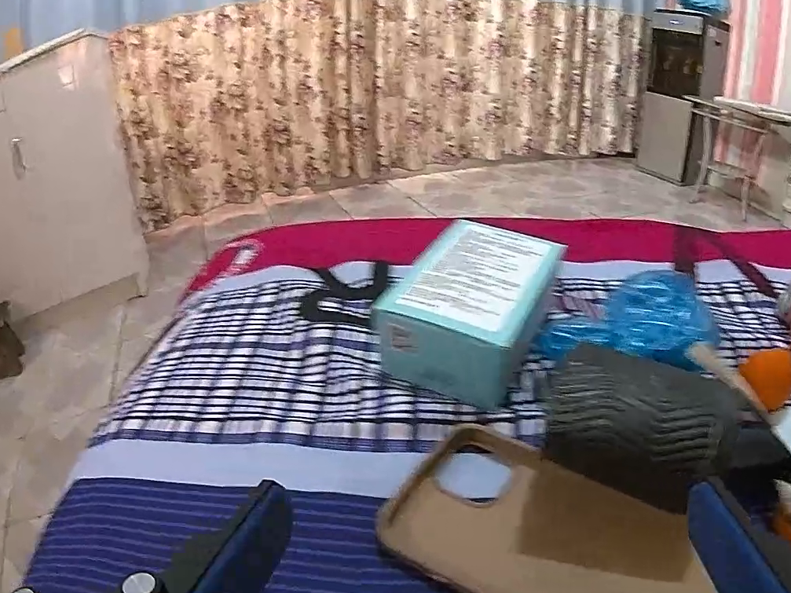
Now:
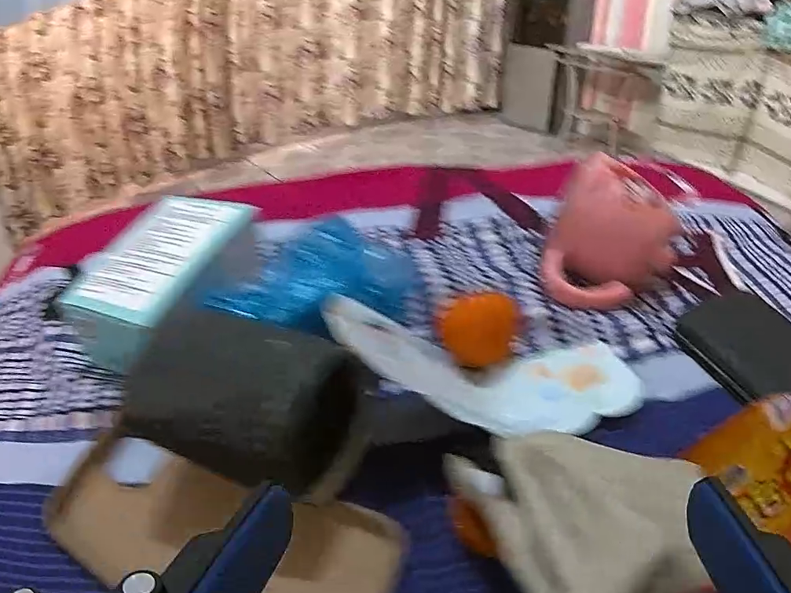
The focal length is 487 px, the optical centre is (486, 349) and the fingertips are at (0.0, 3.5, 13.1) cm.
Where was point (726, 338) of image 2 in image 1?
out of view
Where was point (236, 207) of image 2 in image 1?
[541, 242]
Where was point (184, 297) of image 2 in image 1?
[526, 323]
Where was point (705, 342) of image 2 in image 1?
out of view
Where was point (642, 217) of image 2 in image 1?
out of view
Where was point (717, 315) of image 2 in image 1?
out of view
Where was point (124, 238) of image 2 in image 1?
[428, 254]
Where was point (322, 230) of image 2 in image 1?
[654, 279]
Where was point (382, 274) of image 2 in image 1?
[700, 325]
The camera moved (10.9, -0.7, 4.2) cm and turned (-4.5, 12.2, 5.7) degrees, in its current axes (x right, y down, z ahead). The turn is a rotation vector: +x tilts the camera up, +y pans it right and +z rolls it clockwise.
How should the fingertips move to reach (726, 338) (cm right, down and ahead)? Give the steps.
Same point in image 1: out of view, so can't triangulate
Depth by eye ≈ 24.6 cm
Right of the camera ≈ 13.3 cm
Down from the camera ≈ -0.6 cm
From the fingertips = (right, down, depth) - fingertips = (13.3, -0.6, 24.6) - (0.0, 3.5, 13.1) = (13.3, -4.1, 11.5) cm
Is that point where the fingertips would close? no
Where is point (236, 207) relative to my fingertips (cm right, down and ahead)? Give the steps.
Same point in image 1: (541, 242)
Lens distortion: too large to triangulate
Depth by eye ≈ 24.1 cm
Right of the camera ≈ -14.1 cm
Down from the camera ≈ -8.0 cm
From the fingertips = (right, down, depth) - fingertips = (-14.1, -8.0, 24.1) - (0.0, 3.5, 13.1) = (-14.1, -11.5, 11.0) cm
Is that point where the fingertips would close? no
